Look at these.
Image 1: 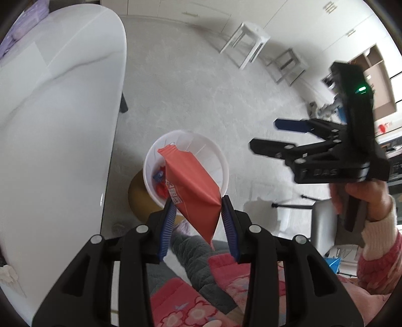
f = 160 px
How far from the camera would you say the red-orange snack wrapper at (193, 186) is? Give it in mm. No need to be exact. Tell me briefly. Estimated at 99 mm.
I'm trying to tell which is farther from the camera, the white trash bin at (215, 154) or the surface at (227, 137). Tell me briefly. The surface at (227, 137), I'd say.
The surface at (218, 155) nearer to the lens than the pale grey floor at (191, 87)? yes
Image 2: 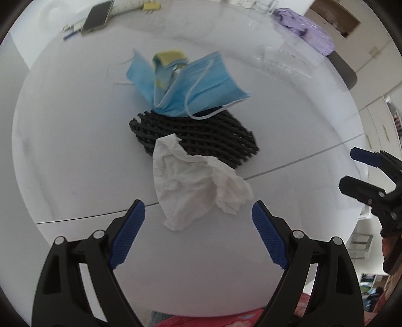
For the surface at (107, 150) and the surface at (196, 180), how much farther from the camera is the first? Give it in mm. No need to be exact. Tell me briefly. By about 22 mm.
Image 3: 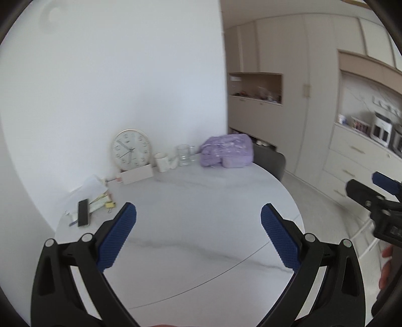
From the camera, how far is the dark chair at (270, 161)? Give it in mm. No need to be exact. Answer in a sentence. The depth is 885 mm.
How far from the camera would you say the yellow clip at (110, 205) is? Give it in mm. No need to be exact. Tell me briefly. Roughly 683 mm from the viewpoint.
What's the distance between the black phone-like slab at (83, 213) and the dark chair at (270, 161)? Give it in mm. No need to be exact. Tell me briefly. Close to 1100 mm.
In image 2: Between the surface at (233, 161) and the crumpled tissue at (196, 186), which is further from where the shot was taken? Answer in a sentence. It would be the surface at (233, 161).
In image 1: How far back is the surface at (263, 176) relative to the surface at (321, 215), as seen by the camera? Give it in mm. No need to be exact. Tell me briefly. Approximately 452 mm.
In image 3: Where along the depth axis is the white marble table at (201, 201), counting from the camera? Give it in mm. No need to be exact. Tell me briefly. Maybe 712 mm.
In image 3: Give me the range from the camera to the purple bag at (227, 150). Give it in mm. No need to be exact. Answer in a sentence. The depth is 952 mm.
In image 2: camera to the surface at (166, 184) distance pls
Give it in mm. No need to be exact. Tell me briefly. About 144 mm.
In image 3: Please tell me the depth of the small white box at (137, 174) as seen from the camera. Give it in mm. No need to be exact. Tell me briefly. Close to 866 mm.
